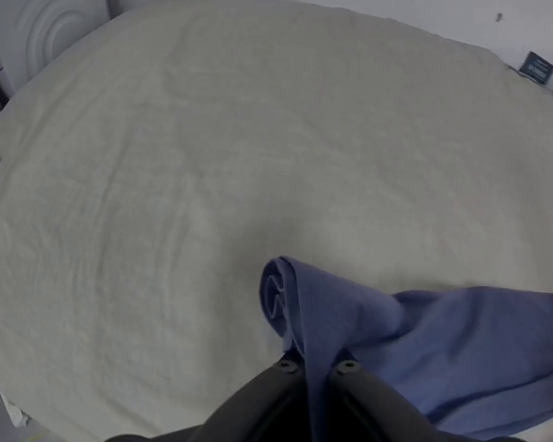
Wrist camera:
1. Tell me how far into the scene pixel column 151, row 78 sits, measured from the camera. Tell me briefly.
Looks like 39.3 centimetres.
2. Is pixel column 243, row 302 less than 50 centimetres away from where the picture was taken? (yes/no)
Yes
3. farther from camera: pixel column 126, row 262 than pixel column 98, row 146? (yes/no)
No
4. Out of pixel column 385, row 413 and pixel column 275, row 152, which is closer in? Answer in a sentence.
I'd say pixel column 385, row 413.
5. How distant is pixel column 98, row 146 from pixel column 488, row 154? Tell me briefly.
Just about 59.0 centimetres.
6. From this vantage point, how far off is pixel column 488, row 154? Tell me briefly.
Close to 33.1 centimetres.
